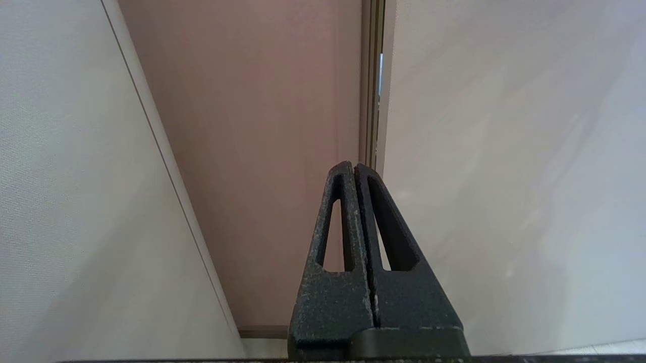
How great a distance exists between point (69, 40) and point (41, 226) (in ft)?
0.584

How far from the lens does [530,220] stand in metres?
0.515

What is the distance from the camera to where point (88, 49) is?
1.093 feet

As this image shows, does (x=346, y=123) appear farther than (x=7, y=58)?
Yes

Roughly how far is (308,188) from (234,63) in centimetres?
25.4

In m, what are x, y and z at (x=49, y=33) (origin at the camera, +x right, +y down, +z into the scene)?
(-0.245, -0.136, 0.289)

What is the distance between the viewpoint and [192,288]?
0.547 meters

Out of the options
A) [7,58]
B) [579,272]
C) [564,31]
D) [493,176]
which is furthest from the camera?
[579,272]

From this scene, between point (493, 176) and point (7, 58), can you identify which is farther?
point (493, 176)

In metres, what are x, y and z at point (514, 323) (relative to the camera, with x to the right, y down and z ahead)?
(0.399, 0.289, 0.682)

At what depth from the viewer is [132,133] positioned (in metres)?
0.403

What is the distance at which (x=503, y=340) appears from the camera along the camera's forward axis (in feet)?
2.362

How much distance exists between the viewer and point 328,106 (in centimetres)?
52.4

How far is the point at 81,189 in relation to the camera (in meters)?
0.319

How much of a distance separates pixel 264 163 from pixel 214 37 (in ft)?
0.713

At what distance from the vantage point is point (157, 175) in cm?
45.4

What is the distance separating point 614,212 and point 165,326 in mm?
702

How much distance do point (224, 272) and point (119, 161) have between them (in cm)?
45.5

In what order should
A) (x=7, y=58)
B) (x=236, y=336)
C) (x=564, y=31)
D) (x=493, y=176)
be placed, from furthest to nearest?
(x=236, y=336)
(x=493, y=176)
(x=564, y=31)
(x=7, y=58)

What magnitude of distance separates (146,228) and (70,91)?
18.6 centimetres

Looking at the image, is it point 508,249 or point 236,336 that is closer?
point 508,249

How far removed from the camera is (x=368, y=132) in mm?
477

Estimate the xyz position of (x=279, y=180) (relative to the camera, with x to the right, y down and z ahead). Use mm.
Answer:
(-82, -11, 610)
